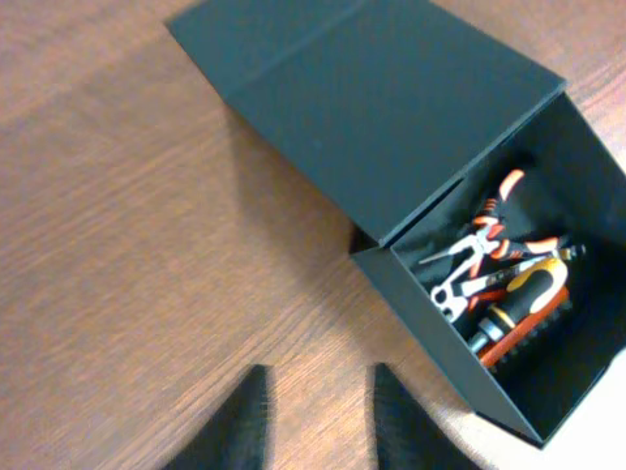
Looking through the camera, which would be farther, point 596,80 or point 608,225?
point 596,80

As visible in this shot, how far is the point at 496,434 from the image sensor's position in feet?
1.206

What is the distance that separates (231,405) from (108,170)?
308 mm

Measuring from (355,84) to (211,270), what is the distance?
0.190 metres

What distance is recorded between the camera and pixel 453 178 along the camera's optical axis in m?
0.296

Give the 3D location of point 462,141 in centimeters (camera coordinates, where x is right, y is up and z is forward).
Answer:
(11.0, 6.8, 30.8)

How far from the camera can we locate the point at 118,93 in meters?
0.339

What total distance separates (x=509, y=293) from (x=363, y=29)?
26.4 cm

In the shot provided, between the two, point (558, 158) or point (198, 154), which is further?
point (558, 158)

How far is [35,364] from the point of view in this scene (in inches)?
12.14

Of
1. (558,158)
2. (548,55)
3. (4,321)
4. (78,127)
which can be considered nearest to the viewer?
(4,321)

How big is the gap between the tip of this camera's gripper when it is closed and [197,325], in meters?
0.255

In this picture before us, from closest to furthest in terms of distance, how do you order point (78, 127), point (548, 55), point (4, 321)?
point (4, 321), point (78, 127), point (548, 55)

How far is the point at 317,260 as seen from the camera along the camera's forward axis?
354mm

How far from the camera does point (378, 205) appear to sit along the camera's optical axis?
292mm

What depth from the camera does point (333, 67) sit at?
1.171 feet

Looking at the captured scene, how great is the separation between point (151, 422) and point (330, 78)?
303mm

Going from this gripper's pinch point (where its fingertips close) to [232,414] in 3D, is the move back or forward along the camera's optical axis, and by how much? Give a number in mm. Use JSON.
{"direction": "back", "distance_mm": 26}

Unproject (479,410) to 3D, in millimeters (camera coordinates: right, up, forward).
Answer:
(142, -149, 355)

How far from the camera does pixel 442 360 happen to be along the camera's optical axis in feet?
1.124

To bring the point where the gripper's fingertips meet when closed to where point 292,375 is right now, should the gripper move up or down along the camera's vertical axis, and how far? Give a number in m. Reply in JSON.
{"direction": "down", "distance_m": 0.079}

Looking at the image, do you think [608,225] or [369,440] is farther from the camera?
[608,225]

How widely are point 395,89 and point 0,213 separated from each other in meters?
0.314

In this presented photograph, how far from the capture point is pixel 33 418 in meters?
0.304

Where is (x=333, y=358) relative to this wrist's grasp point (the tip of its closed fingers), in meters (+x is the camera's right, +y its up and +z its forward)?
(0.015, -0.067, 0.252)

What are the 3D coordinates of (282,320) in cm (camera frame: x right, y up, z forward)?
(-2.5, -6.9, 34.3)

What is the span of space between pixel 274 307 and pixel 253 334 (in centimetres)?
2.7
